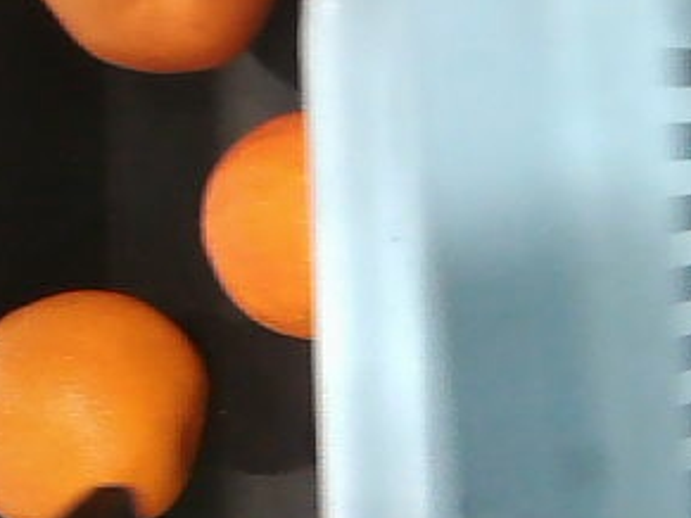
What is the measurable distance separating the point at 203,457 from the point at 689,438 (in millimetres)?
242

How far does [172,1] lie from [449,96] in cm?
30.6

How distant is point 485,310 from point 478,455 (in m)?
0.010

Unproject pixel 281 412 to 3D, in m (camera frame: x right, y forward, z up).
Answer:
(-0.023, 0.431, -0.056)

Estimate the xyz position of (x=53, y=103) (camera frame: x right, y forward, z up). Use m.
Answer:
(-0.118, 0.487, 0.063)

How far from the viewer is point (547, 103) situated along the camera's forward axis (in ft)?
0.263

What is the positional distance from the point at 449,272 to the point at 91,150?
0.434m

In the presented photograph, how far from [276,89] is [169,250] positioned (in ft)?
0.294

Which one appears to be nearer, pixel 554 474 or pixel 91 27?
pixel 554 474

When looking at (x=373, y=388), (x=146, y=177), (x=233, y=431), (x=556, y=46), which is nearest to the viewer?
(x=556, y=46)

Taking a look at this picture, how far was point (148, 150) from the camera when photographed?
1.576 feet

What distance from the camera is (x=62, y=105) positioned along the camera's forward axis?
490mm

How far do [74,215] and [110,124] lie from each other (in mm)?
40

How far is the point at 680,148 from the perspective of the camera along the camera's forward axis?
0.266 metres

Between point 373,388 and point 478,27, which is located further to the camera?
point 373,388

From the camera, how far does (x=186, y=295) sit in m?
0.466

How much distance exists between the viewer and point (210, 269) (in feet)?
1.493

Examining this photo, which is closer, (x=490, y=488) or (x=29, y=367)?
(x=490, y=488)

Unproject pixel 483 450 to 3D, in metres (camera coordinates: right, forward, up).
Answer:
(0.010, 0.082, -0.013)

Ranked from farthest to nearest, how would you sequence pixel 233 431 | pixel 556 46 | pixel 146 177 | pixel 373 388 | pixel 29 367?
pixel 146 177 > pixel 233 431 > pixel 29 367 > pixel 373 388 > pixel 556 46

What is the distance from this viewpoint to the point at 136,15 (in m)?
0.376

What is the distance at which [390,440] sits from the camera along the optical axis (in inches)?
7.87

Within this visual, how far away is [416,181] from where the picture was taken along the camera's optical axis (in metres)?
0.081
